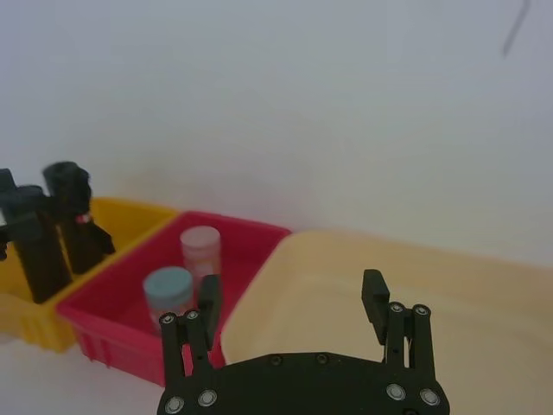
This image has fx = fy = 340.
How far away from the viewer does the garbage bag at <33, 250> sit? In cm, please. 37.1 centimetres
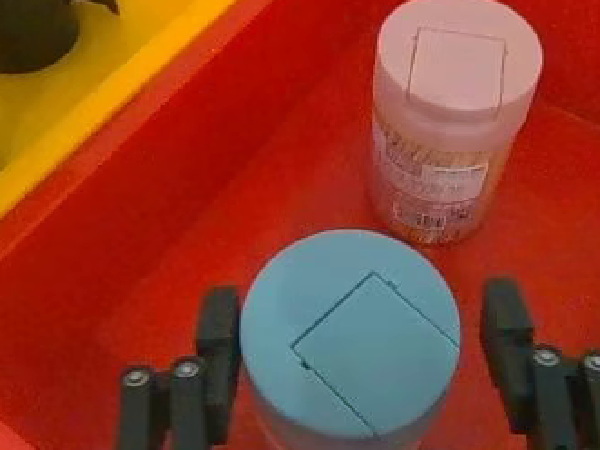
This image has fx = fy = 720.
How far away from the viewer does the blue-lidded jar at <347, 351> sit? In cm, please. 15.7 centimetres
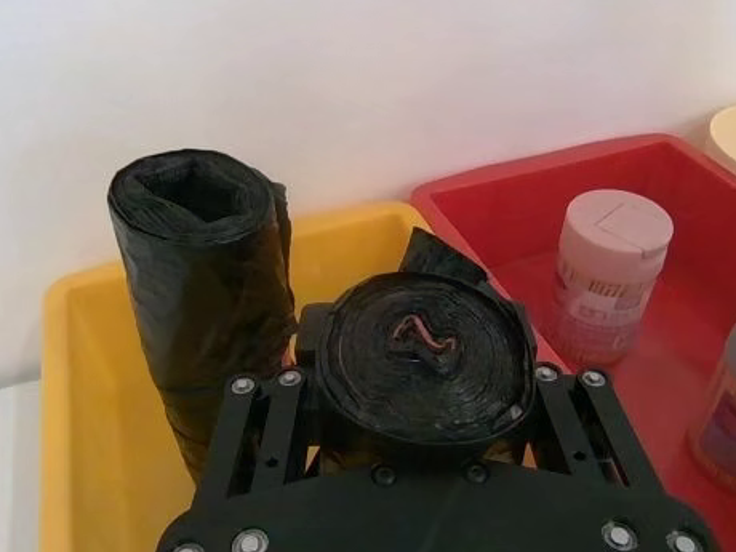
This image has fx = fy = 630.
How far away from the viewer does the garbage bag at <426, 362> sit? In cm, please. 14.2 centimetres
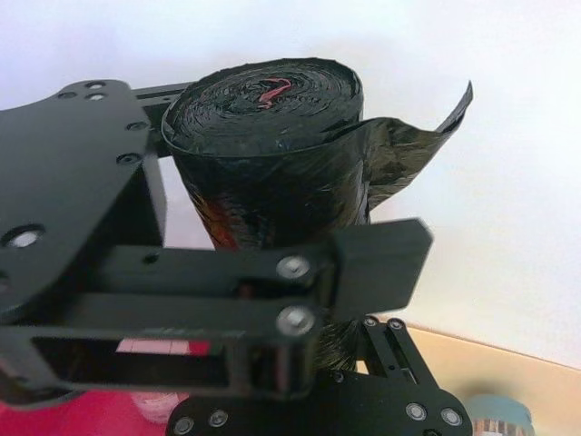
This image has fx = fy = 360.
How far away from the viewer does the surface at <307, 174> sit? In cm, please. 8.3 centimetres
